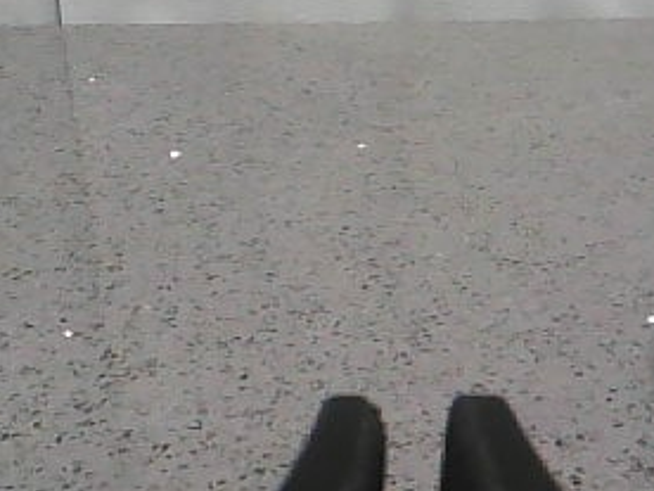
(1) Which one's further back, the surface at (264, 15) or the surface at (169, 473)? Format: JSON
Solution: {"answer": "surface at (264, 15)"}
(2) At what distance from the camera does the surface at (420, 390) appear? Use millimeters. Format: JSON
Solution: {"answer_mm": 302}
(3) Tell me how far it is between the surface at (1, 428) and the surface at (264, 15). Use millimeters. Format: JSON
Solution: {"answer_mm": 357}
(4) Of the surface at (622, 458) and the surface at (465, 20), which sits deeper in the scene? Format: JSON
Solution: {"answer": "surface at (465, 20)"}
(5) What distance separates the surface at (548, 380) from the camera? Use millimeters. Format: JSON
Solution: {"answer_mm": 304}
